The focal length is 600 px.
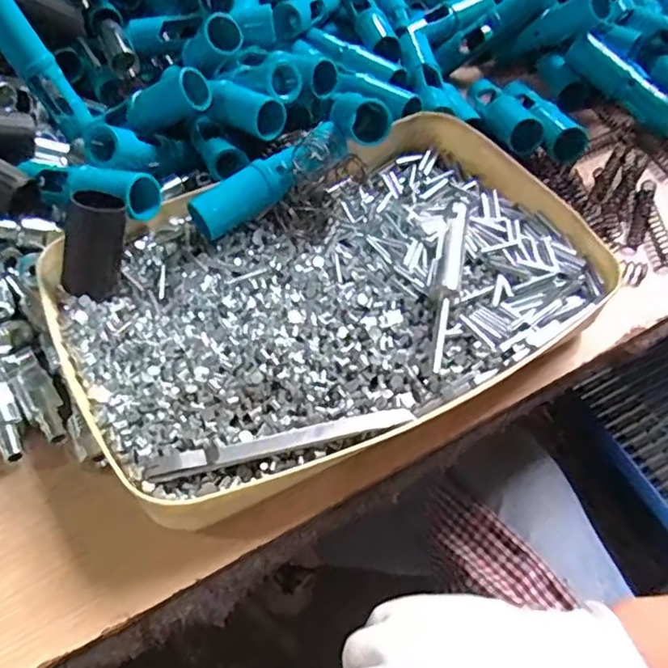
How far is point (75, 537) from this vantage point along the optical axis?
0.33 metres

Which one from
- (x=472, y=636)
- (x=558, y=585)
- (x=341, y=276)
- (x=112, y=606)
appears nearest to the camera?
(x=472, y=636)

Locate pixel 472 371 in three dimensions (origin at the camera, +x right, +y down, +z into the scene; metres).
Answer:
(0.081, 0.022, 0.351)

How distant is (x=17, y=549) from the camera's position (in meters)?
0.32

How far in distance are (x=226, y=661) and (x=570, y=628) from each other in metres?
0.68

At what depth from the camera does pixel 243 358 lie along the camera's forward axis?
34.0cm

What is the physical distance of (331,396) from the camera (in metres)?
0.33

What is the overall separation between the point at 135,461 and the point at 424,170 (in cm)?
32.1

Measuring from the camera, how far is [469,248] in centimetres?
41.2

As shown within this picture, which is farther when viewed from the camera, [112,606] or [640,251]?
[640,251]

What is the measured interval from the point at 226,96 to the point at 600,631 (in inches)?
15.73

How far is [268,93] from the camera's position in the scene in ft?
1.41

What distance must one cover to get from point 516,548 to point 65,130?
490 mm

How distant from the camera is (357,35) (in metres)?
0.59

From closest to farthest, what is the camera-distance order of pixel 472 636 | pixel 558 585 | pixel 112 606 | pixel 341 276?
pixel 472 636
pixel 112 606
pixel 341 276
pixel 558 585

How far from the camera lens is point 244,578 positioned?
0.33 m

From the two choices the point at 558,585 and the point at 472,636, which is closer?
the point at 472,636

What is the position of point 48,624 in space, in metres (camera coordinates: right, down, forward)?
(-0.141, 0.144, 0.299)

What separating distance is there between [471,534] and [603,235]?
259 millimetres

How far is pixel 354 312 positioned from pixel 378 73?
0.847 ft

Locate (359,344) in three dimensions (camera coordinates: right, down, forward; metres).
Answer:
(0.015, 0.006, 0.358)

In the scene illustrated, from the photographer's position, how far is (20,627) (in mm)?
298

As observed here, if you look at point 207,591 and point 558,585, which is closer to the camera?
point 207,591
